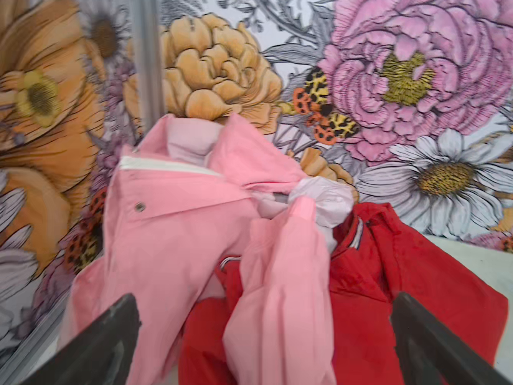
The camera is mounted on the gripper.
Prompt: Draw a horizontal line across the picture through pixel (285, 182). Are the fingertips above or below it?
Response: below

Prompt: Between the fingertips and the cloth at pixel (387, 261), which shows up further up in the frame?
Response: the cloth at pixel (387, 261)

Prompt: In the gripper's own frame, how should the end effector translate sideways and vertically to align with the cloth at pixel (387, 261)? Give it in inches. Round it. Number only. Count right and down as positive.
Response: (8, 10)

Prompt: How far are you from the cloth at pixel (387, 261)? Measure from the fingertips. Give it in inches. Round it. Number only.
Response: 16

